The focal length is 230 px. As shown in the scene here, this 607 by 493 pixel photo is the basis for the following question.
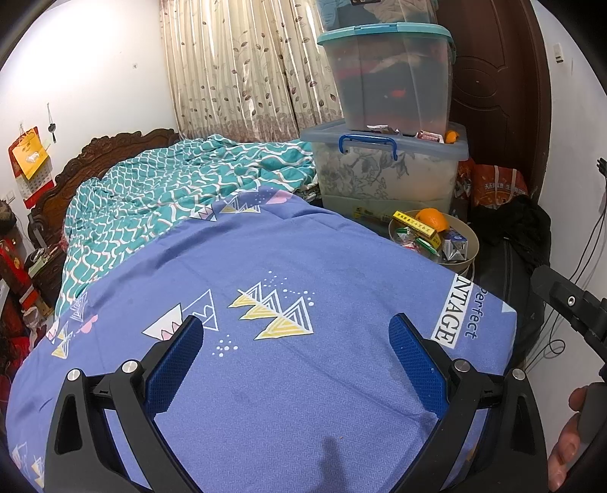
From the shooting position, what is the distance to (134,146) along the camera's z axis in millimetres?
1640

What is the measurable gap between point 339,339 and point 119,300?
45.8 cm

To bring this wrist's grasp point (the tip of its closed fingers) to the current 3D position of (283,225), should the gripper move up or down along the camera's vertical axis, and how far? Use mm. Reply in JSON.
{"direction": "up", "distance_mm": 102}

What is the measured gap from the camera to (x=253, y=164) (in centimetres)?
94.0

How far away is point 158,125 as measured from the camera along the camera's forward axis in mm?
1797

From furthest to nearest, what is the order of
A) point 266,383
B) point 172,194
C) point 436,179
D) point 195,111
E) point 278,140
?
point 195,111 > point 278,140 > point 172,194 > point 436,179 > point 266,383

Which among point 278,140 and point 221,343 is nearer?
point 221,343

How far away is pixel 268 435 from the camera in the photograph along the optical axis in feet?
0.62

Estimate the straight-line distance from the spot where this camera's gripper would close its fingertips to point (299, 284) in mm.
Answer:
238

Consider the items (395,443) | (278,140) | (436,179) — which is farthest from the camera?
(278,140)

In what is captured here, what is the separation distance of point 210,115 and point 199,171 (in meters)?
0.83

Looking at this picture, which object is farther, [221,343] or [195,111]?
[195,111]

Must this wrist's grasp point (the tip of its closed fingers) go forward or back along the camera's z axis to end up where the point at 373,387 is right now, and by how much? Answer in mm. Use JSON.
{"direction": "forward", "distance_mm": 85}

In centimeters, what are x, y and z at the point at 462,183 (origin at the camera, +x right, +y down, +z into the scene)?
(82.6, -36.1, 91.9)

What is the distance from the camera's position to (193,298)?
37.7 cm

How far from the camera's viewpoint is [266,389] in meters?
0.23

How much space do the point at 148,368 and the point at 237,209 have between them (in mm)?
592

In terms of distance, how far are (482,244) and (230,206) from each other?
861mm

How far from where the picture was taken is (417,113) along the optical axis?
0.44m

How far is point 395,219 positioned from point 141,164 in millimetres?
2031

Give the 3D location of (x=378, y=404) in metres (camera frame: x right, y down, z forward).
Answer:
(0.084, 0.158, 0.200)

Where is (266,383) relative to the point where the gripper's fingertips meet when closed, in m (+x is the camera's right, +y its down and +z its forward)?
(-0.037, 0.114, 0.110)

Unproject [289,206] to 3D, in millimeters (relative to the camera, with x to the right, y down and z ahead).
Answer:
(-22, -121, 569)

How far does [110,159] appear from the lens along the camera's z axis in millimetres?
1483

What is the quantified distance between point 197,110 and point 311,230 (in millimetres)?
1980

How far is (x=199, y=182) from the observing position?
972 millimetres

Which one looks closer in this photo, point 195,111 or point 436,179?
point 436,179
